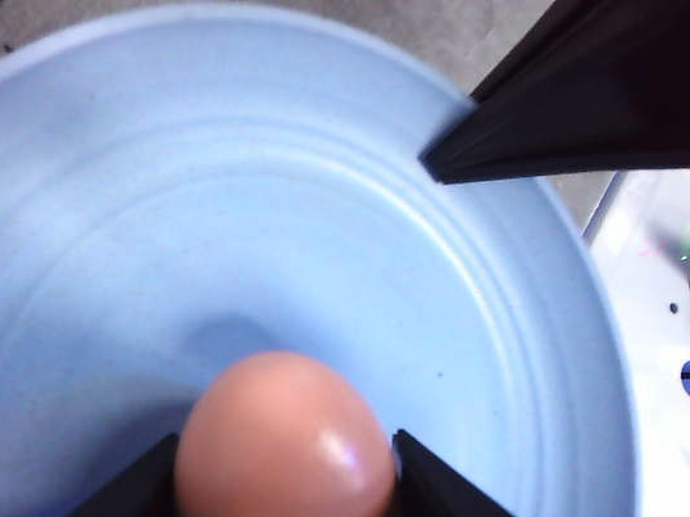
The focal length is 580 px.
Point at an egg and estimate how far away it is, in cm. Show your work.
Position in the image: (286, 474)
Opposite edges: (175, 483), (395, 483)
Size in the image = 395 - 175 = 220 px
Real size ≈ 4.1 cm
Depth = focal length × real size / size in the image = 580 × 4.1 / 220 = 10.8 cm
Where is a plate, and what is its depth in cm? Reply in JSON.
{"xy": [167, 193], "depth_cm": 14.0}
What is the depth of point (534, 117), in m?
0.143
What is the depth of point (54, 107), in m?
0.120
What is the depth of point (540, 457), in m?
0.169
